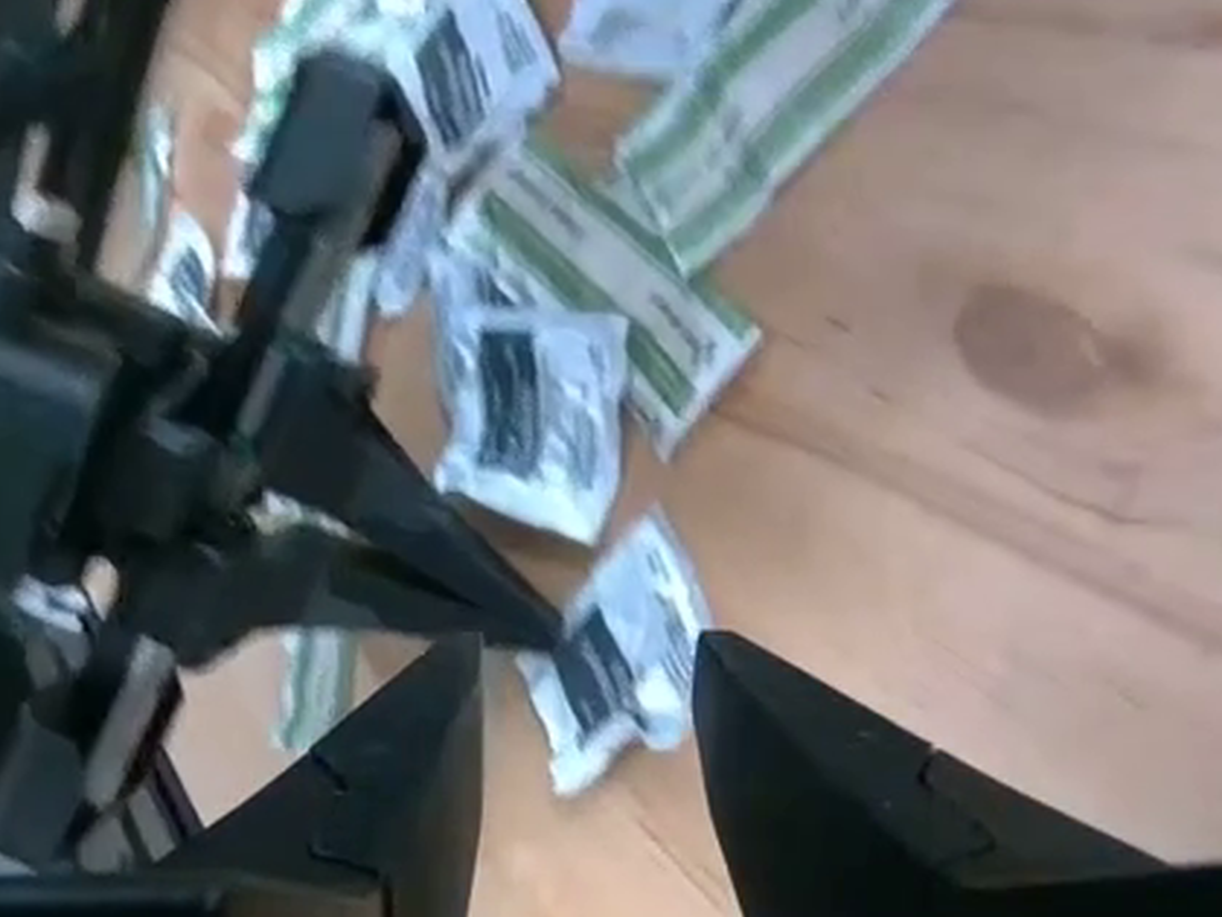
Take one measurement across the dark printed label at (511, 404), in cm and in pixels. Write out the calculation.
Physical span ≈ 3.4 cm
Endpoints: (510, 472), (513, 333)
Apparent span = √((513 − 510)² + (472 − 333)²) = 139 px
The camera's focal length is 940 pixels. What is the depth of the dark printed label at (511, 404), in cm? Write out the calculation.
Depth = focal length × physical span / apparent span = 940 × 3.4 / 139 = 23.0 cm
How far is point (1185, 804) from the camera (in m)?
0.127
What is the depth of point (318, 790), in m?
0.068
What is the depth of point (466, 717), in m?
0.084
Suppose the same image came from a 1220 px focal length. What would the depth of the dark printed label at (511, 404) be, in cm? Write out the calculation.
Depth = focal length × physical span / apparent span = 1220 × 3.4 / 139 = 29.8 cm
